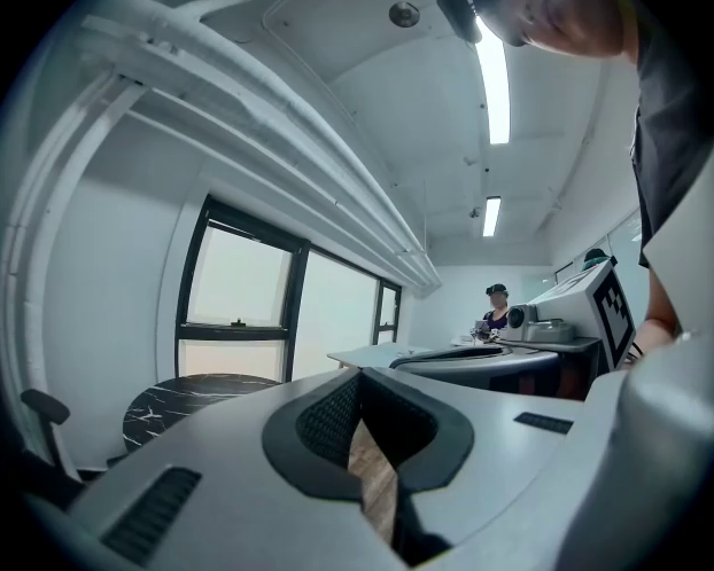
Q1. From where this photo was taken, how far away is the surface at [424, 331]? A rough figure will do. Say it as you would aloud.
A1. twelve feet

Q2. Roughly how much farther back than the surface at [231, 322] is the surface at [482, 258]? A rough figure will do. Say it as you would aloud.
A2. eight feet

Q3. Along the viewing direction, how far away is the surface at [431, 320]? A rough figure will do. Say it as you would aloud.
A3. twelve feet

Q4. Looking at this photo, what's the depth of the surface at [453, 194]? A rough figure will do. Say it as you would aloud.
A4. eight feet

